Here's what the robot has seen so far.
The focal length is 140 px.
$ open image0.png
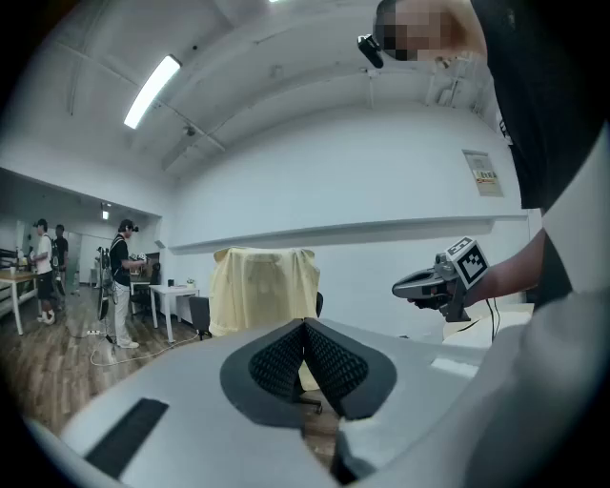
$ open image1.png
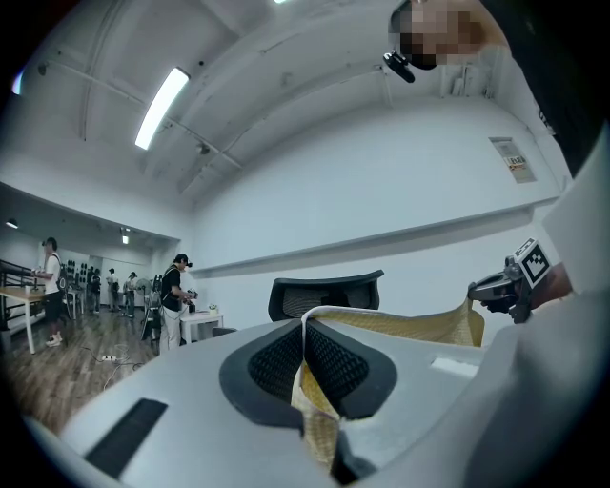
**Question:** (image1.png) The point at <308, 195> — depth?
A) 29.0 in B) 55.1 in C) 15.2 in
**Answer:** B

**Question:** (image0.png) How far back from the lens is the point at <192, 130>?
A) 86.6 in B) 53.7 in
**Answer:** B

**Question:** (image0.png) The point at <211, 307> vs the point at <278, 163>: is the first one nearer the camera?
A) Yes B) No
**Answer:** A

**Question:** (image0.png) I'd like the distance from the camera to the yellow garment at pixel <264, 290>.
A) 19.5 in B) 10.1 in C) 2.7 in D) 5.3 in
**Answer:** A

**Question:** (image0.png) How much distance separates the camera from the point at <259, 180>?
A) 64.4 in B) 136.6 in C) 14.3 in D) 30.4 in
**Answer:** A

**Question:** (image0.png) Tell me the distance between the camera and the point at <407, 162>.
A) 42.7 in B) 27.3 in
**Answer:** A

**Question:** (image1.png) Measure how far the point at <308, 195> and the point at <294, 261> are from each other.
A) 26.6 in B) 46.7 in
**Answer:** A

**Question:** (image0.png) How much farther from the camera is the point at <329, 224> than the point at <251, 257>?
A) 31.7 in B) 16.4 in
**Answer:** A

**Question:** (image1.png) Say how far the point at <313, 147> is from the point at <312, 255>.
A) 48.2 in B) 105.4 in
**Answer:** A

